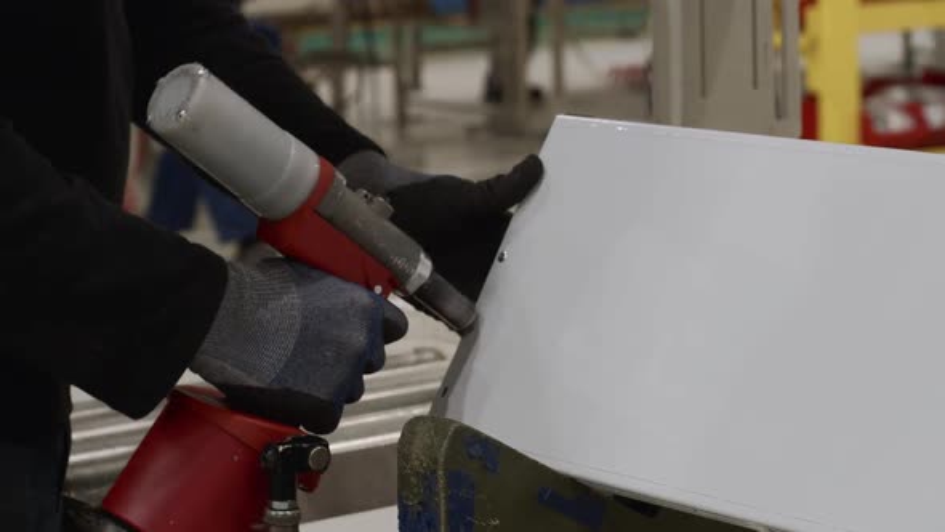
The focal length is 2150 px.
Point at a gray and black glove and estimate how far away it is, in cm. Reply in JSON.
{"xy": [295, 343], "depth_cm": 148.5}
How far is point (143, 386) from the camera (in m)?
1.449
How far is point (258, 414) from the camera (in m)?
1.504
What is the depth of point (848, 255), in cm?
147.7
